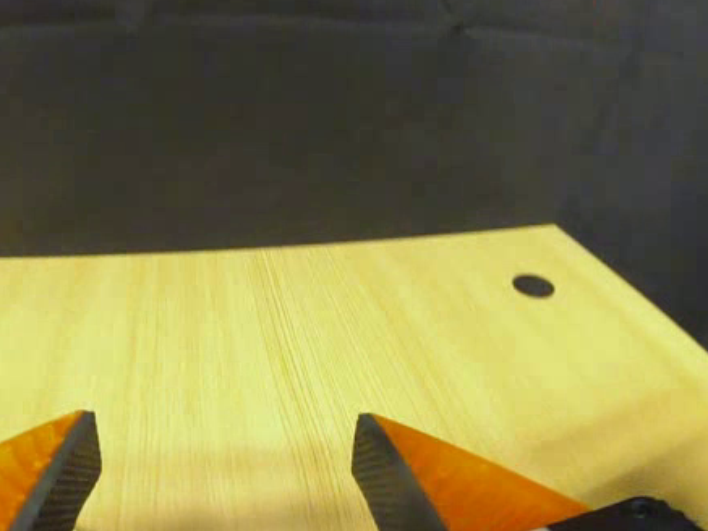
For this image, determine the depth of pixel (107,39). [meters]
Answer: approx. 0.402 m
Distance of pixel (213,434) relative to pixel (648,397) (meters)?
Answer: approx. 0.431 m
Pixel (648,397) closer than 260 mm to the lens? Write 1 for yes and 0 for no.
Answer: 0
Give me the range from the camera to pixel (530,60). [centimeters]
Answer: approx. 57.1 cm
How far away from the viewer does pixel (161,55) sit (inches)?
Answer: approx. 17.0 in
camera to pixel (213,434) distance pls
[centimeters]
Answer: approx. 39.1 cm
